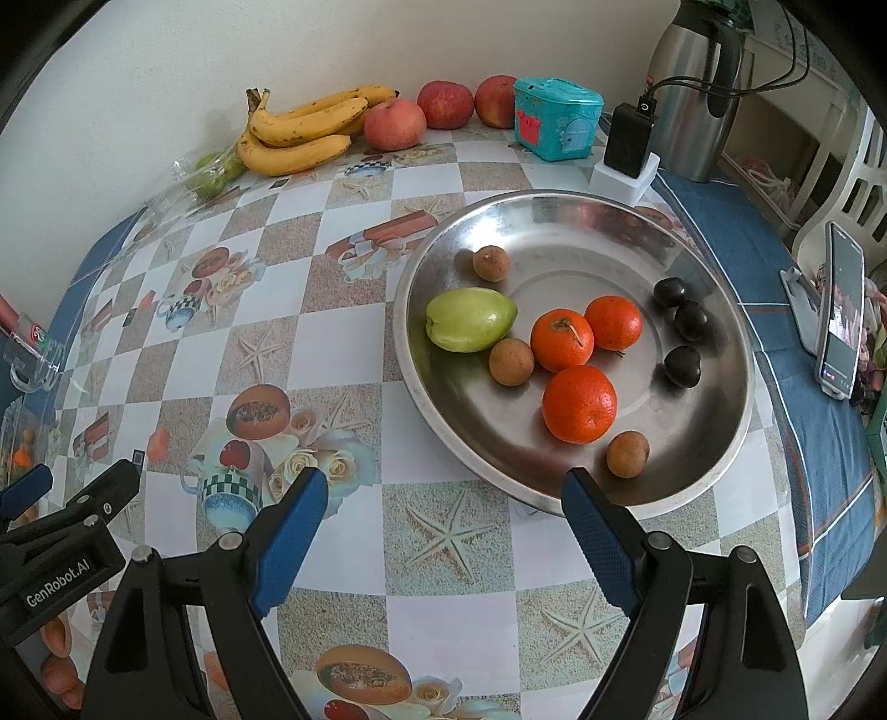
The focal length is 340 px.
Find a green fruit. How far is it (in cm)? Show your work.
Location: (472, 318)
Opposite edges: (425, 320), (514, 320)
Size in pixels = 514 − 425 = 89 px
Real size ≈ 5.0 cm
Depth = focal length × real size / size in pixels = 340 × 5.0 / 89 = 19.1 cm
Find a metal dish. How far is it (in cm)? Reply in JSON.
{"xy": [715, 443], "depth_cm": 14.5}
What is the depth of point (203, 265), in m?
0.282
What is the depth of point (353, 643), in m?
0.138
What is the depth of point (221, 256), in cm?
28.1
